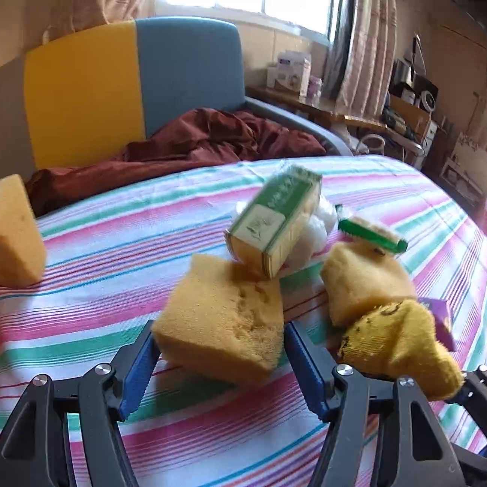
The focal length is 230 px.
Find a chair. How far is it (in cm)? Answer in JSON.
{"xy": [97, 82], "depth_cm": 45.4}
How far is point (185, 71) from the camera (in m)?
0.549
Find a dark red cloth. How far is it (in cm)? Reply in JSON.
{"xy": [209, 138], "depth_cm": 40.1}
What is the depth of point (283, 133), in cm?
47.5
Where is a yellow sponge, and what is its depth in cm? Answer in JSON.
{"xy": [224, 321], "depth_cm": 10.7}
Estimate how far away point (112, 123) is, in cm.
55.9
